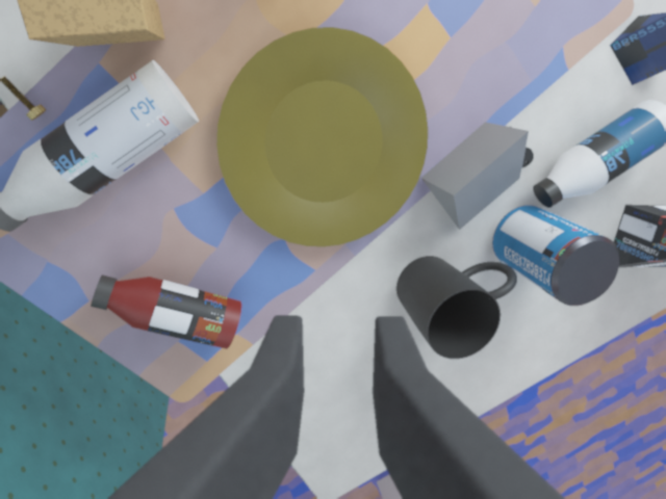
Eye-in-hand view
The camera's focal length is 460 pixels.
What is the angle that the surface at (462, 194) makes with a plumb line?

49°

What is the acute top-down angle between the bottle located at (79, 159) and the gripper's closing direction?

32°

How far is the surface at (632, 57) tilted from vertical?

44°

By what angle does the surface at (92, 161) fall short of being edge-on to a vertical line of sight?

77°

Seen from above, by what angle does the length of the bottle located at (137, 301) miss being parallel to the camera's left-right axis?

24°

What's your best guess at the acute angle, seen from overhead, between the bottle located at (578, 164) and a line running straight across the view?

31°

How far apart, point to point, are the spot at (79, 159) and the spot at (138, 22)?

12 cm

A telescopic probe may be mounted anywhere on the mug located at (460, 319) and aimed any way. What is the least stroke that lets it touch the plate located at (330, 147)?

6 cm

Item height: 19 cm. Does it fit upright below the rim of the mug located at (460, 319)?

no

